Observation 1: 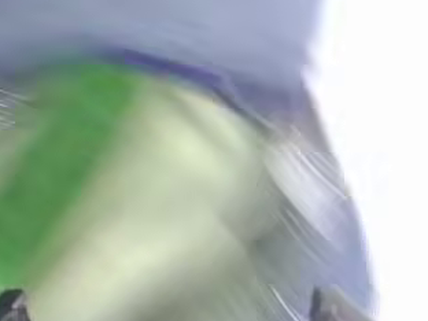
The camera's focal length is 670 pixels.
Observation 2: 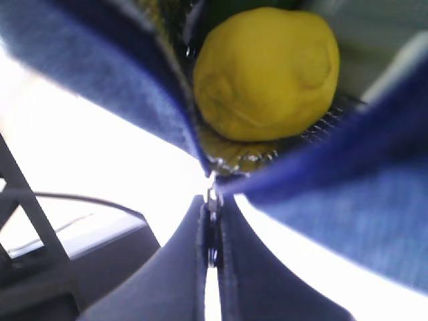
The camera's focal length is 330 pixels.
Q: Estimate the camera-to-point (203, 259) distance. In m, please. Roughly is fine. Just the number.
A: 0.08
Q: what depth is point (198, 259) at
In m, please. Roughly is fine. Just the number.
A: 0.08
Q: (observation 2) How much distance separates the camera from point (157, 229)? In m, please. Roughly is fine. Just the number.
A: 0.24
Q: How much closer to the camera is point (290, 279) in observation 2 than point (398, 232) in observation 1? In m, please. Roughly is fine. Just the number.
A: 0.23
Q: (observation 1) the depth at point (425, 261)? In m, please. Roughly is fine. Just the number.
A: 0.30
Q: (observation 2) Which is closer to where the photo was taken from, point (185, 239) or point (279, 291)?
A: point (279, 291)
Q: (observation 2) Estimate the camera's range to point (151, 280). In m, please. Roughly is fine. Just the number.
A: 0.07
